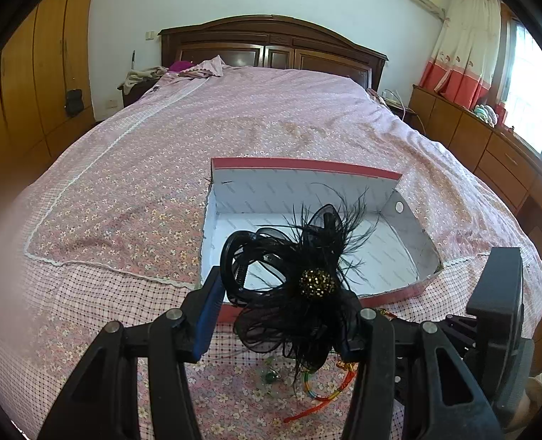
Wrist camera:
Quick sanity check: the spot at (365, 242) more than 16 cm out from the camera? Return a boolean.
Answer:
True
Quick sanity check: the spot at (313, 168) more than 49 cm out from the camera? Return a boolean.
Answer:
False
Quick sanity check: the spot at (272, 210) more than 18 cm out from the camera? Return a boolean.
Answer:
True
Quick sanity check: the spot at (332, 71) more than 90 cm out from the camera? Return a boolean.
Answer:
True
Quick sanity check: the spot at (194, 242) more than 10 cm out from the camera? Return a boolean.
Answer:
True
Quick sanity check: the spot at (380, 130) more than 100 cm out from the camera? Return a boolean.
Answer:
False
